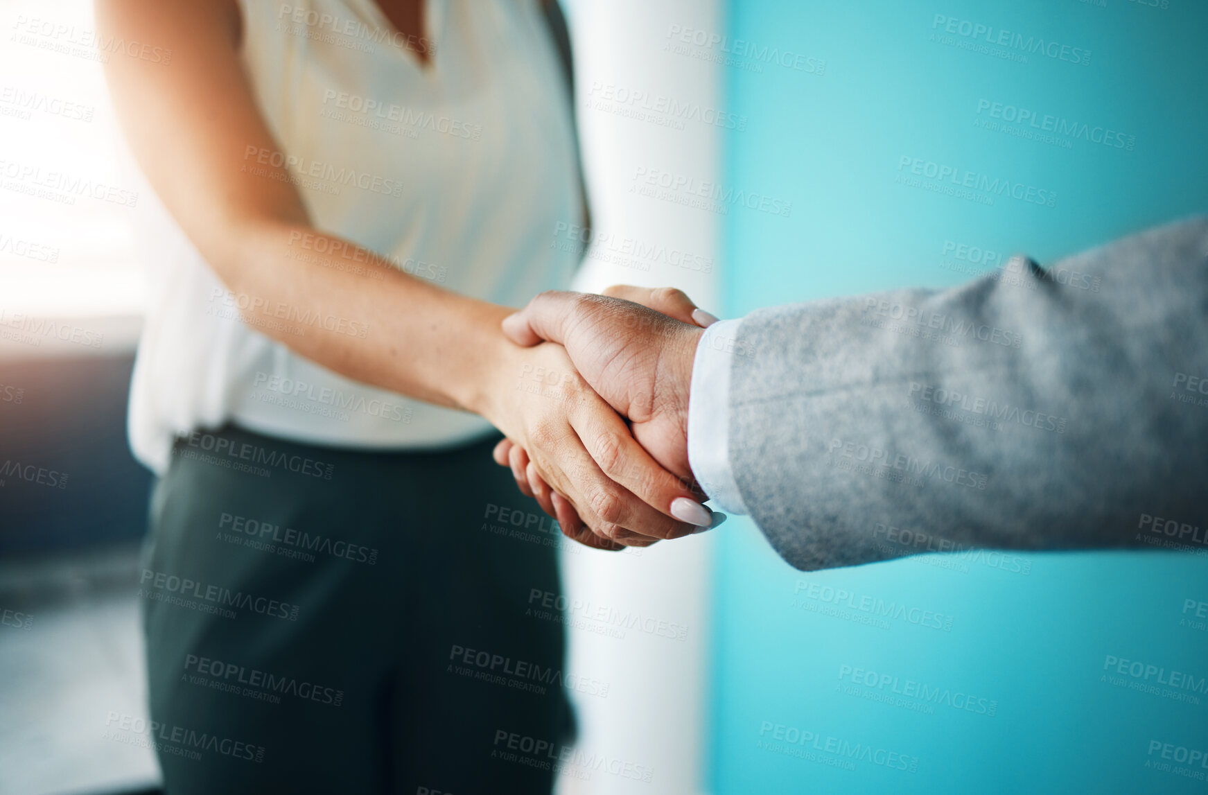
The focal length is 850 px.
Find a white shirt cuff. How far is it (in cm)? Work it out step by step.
Position in the image: (714, 416)
Edges: (712, 326), (719, 507)
Apparent span = √((719 - 712)² + (507 - 326)²) = 181 px
Real span ≈ 8.5 cm
Depth = focal length × real span / apparent span = 850 × 8.5 / 181 = 39.9 cm
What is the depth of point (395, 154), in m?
0.57
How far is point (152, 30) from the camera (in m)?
0.49
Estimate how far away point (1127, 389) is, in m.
0.31
